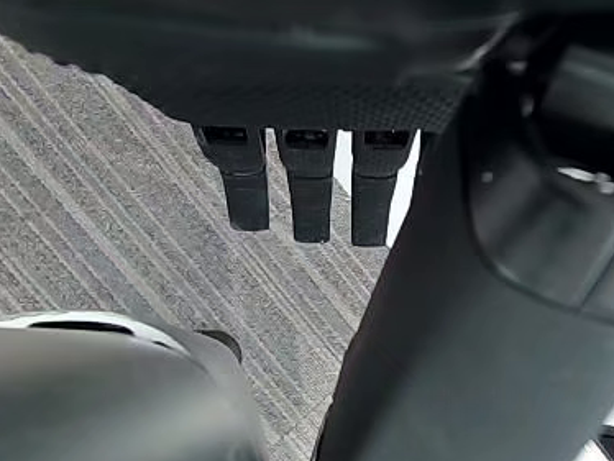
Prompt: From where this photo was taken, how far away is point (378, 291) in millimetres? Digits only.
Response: 54

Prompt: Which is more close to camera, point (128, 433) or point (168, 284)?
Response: point (128, 433)

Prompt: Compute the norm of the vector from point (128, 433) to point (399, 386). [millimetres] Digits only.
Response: 42

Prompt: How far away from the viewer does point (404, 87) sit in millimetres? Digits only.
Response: 70

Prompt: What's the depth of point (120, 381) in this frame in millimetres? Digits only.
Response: 76

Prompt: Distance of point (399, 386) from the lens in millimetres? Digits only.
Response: 48

